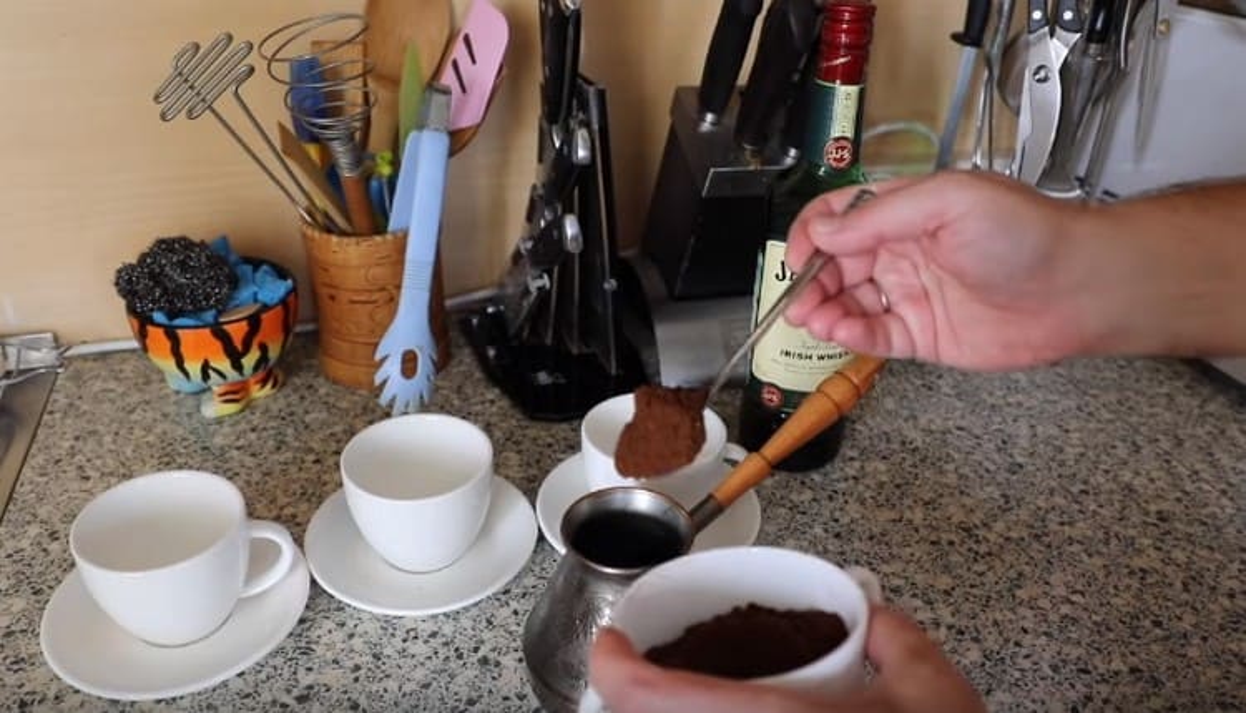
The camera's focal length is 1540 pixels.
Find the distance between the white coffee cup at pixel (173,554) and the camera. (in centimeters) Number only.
82.9

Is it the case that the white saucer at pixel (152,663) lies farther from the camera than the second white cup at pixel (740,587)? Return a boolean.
true

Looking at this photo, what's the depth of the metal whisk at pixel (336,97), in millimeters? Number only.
1018

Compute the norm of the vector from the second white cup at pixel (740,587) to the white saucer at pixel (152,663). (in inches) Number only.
12.9

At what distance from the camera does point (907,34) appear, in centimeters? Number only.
118.0

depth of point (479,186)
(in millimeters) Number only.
1121

